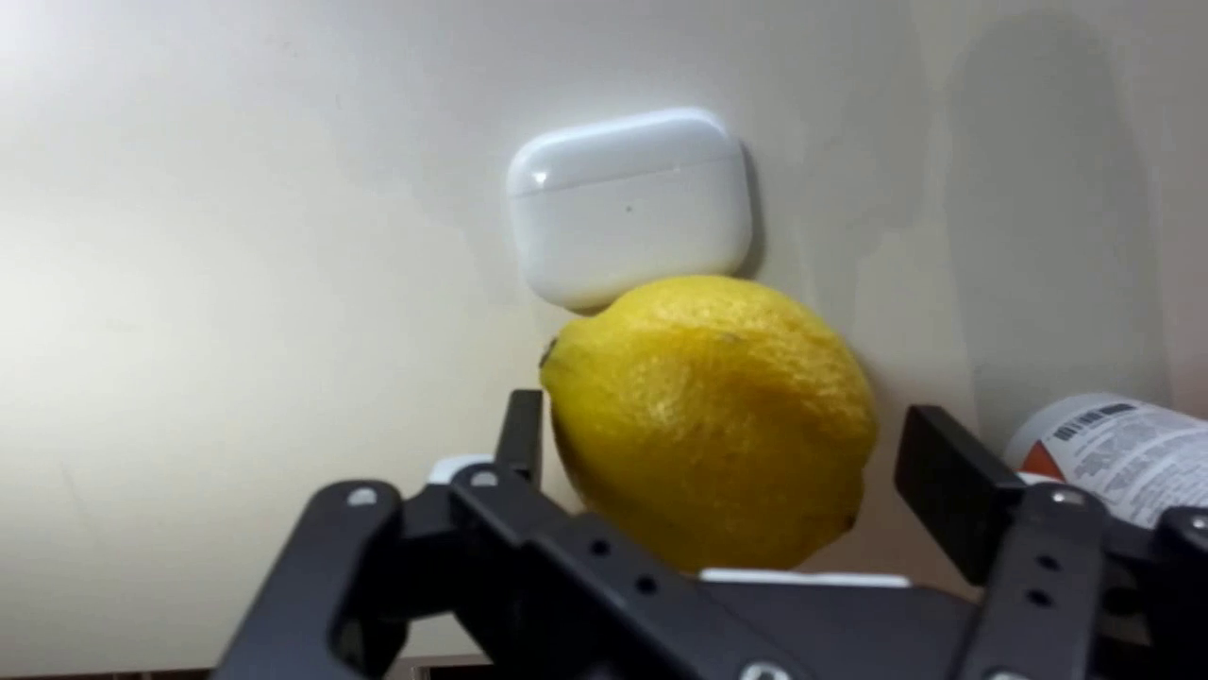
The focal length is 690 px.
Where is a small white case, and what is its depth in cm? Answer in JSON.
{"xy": [627, 185], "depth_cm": 17.0}
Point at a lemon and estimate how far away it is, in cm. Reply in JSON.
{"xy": [706, 385], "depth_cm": 13.7}
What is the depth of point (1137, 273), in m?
0.183
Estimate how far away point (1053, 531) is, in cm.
10.1
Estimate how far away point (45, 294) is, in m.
0.193
